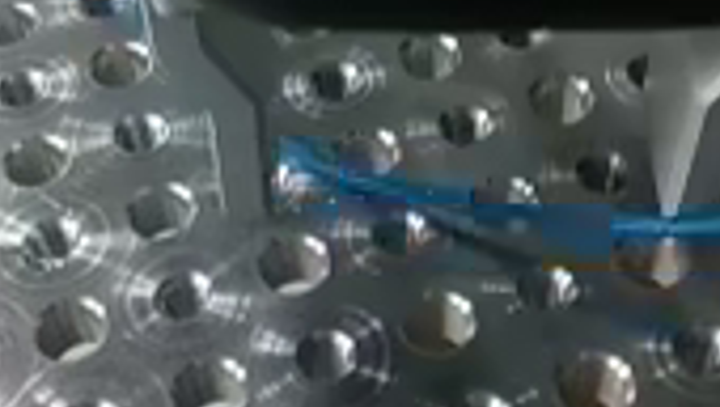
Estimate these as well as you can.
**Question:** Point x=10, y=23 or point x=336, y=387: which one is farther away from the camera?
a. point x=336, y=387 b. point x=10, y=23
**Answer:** b

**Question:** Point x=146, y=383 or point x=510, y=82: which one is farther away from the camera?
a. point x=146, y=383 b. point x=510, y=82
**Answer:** b

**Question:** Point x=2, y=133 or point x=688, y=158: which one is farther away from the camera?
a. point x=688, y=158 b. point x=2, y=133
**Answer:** b

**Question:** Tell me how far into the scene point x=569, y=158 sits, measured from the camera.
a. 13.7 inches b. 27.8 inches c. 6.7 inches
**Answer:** c

